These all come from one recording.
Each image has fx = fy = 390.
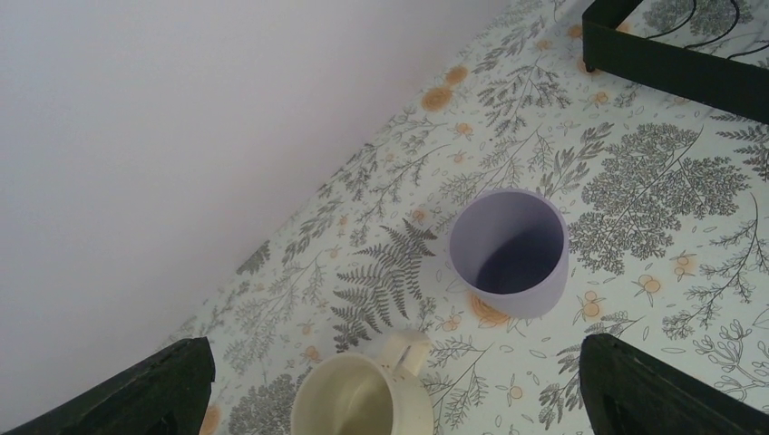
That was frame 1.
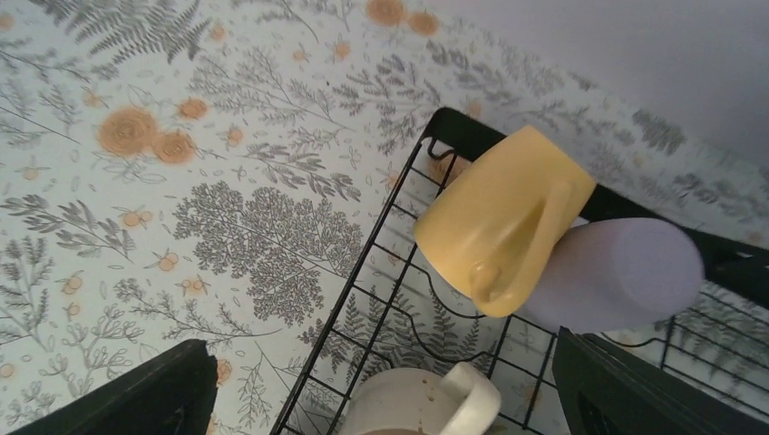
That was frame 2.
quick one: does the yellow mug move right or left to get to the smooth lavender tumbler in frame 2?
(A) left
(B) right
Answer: (B) right
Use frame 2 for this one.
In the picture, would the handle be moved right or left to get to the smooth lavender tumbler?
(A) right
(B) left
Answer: (A) right
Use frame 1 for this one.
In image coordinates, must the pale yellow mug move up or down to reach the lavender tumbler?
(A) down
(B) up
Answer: (B) up
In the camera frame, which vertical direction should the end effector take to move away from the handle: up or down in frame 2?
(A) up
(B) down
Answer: (A) up
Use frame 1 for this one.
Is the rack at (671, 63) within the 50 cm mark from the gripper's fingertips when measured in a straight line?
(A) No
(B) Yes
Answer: (B) Yes
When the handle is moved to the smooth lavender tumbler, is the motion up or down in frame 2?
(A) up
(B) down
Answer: (A) up
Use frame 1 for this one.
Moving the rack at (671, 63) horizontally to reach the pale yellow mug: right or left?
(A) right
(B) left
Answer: (B) left
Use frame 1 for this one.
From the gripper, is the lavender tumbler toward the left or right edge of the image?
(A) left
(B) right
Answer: (B) right
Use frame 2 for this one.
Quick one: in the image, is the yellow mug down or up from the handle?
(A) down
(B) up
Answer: (B) up
